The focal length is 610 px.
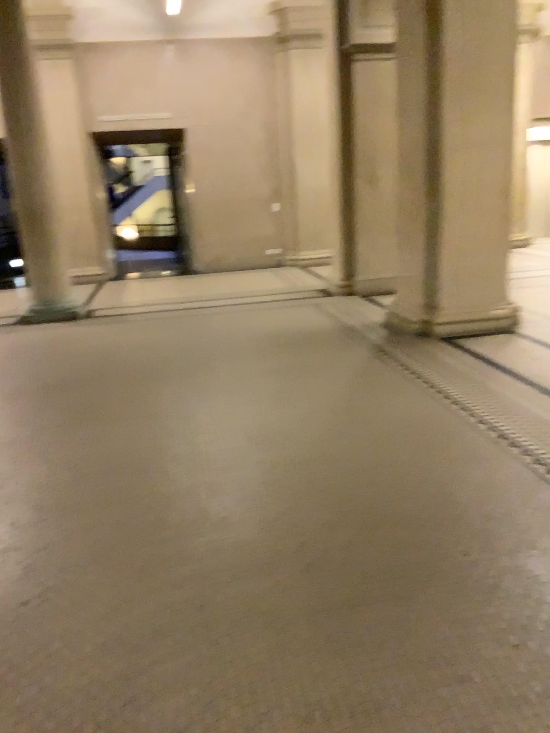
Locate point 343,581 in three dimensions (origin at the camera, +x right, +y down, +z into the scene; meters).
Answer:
(0.28, 0.88, 2.41)

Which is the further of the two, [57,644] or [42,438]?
[42,438]

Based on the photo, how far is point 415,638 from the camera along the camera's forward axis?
2082mm

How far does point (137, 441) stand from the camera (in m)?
3.91

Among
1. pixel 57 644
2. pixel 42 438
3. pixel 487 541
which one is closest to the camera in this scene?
pixel 57 644

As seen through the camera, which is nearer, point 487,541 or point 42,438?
point 487,541

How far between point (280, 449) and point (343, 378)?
140cm

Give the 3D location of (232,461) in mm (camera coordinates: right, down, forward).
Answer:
(-242, 596, 3562)

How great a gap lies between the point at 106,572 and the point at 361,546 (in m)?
1.08

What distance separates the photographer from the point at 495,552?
2.54 metres

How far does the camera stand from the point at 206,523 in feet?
9.47

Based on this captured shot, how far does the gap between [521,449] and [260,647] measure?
2.06 m

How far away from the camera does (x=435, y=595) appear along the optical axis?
2.29 metres

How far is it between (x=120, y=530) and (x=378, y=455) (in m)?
1.49

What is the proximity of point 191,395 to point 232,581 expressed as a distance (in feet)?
7.87

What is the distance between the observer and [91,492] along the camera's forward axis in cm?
325

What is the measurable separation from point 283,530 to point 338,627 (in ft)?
2.26

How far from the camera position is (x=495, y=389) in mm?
4445

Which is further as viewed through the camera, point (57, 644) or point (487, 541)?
point (487, 541)

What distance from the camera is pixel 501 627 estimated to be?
2.12m

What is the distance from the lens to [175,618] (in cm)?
225

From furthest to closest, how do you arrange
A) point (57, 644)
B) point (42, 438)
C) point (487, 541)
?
point (42, 438) > point (487, 541) > point (57, 644)

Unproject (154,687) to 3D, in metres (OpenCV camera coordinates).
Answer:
(-0.38, 1.04, 1.95)
